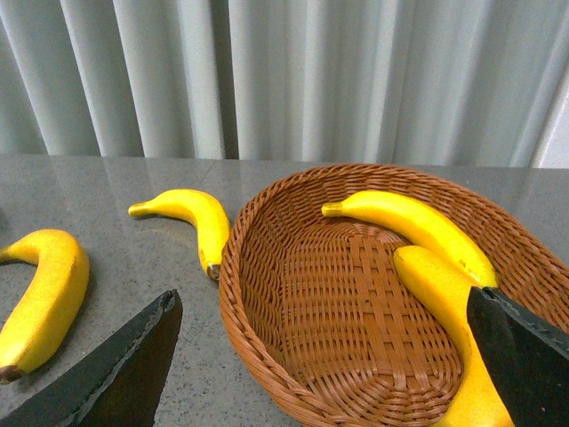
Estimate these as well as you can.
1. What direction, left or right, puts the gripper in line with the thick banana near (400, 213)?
Right
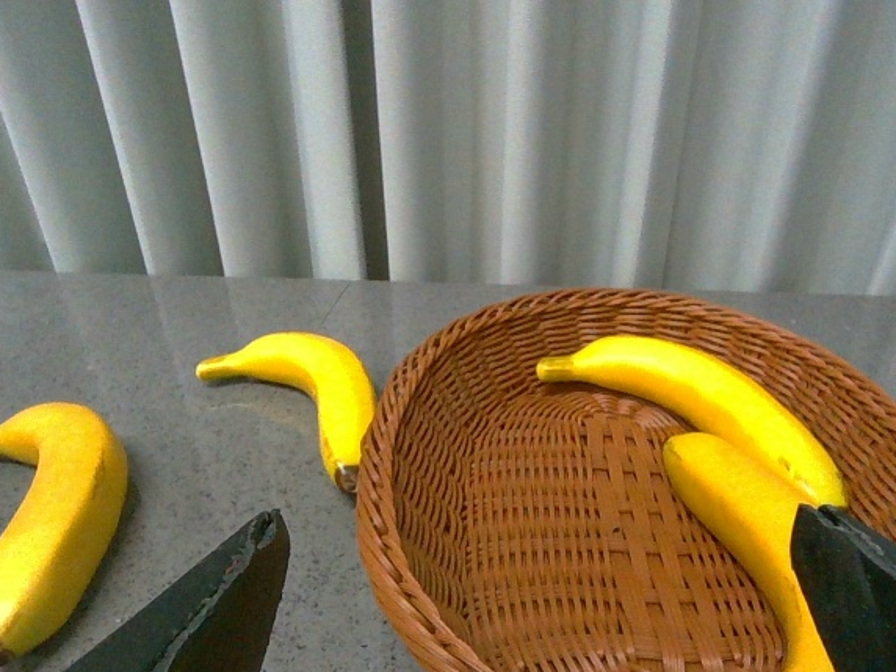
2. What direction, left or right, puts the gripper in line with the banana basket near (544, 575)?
Right
